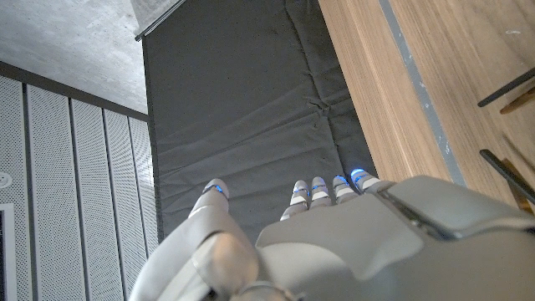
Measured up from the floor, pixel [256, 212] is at 0.381 m.
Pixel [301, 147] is 0.162 m above the floor.
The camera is 0.145 m above the floor.
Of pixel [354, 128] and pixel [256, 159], pixel [256, 159] is higher.
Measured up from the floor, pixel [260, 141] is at 0.300 m.
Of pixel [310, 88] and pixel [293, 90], pixel [310, 88] is lower.
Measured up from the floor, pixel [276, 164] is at 0.261 m.
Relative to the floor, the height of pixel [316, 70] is 0.048 m.
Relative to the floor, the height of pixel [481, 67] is 0.000 m.
